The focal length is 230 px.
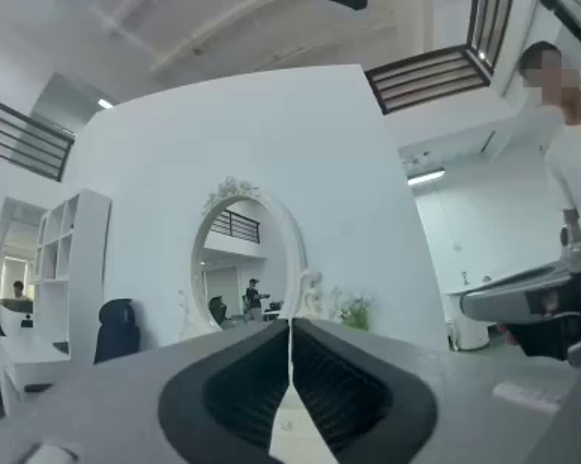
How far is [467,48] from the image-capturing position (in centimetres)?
216.6

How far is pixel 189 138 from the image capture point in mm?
1239

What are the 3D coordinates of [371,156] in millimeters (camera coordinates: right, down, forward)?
(303, -277, 784)

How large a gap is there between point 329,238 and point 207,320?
60.7cm

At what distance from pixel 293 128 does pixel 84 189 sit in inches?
62.12

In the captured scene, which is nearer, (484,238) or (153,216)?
(153,216)

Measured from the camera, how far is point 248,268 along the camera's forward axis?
918 millimetres

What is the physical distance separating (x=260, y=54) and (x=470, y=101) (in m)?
4.05

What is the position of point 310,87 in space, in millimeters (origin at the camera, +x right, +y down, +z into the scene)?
(93, -694, 961)

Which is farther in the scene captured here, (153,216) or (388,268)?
(153,216)

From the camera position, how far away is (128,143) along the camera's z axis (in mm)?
1619

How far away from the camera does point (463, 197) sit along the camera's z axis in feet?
9.98

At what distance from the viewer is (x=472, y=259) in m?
2.84

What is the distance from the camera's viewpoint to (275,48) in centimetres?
383.6

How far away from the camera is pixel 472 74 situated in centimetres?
210.4

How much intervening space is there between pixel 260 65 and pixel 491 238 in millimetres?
5435

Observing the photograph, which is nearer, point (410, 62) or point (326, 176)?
point (326, 176)
